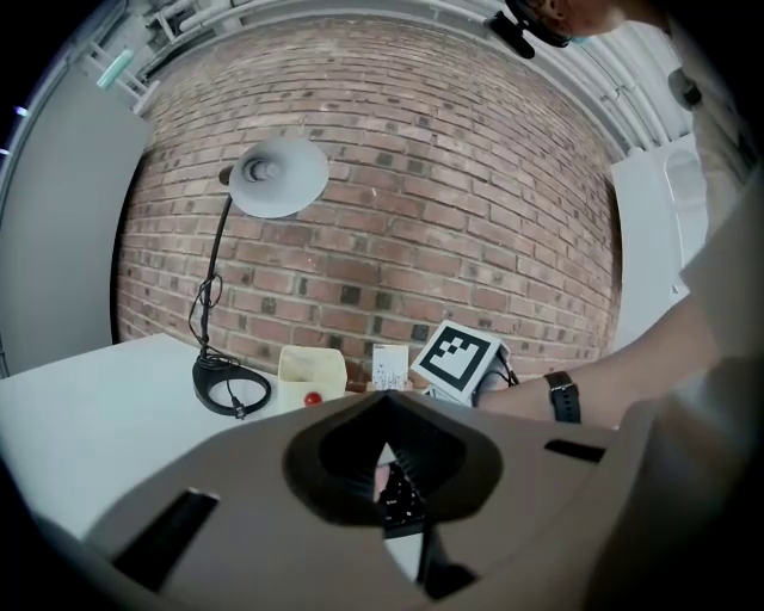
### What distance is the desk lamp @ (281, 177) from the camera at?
24.2 cm

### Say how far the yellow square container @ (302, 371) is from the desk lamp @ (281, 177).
34.8 cm

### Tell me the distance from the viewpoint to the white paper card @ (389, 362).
38.2 cm

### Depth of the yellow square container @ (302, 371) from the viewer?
31.0 cm

